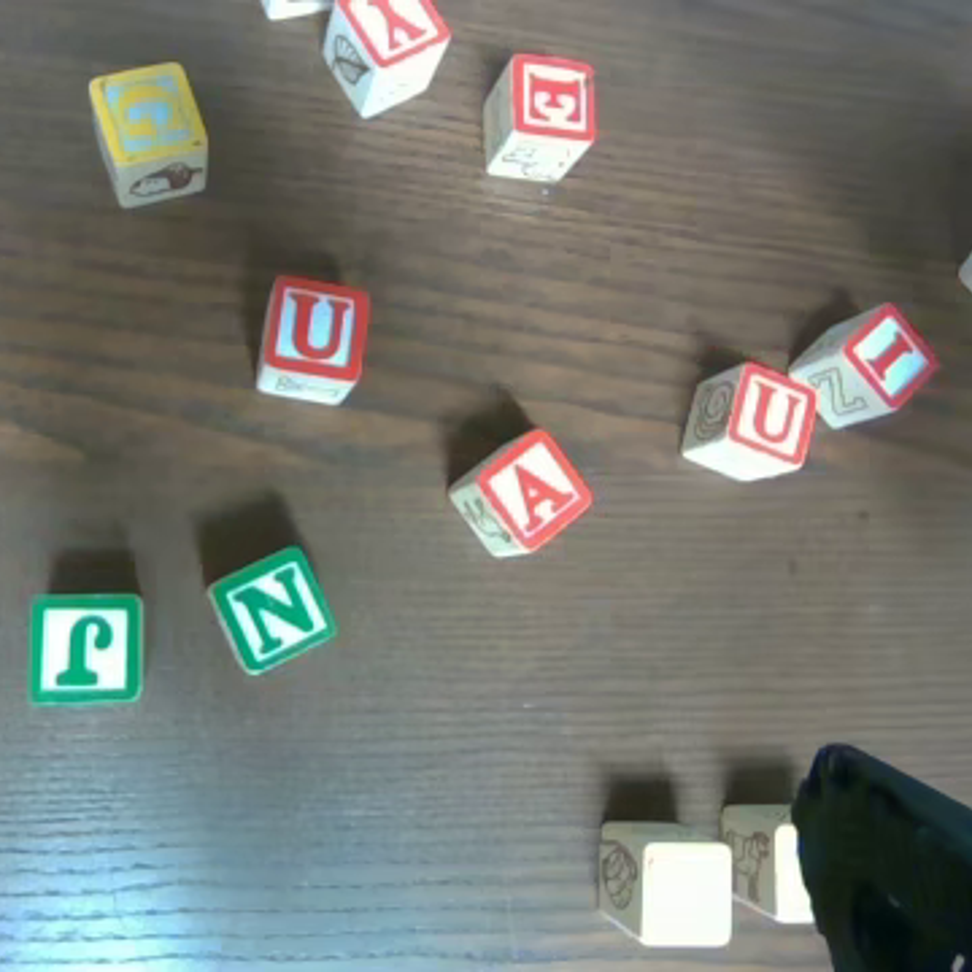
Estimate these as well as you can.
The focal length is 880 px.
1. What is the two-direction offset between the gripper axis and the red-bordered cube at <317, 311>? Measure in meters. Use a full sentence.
For the TCP to aim directly at the red-bordered cube at <317, 311>, the required in-plane correction is 0.012 meters left and 0.001 meters up.
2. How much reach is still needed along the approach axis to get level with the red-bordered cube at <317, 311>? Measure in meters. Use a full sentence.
Along the gripper's pointing direction, the red-bordered cube at <317, 311> lies ahead of the fingertips by 0.197 meters.
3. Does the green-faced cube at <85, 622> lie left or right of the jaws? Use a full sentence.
To bring the tool in line with the green-faced cube at <85, 622>, nudge it left.
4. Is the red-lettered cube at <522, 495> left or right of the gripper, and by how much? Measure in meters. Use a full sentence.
Lining my fingers up with the red-lettered cube at <522, 495> takes a sideways move of 0.052 meters right.
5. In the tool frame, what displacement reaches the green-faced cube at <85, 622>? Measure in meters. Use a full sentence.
It's 0.076 meters left, 0.070 meters down and 0.133 meters forward in the gripper's frame.
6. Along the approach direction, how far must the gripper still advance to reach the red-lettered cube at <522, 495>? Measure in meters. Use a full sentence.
The approach depth from the fingertips to the red-lettered cube at <522, 495> is about 0.177 meters.
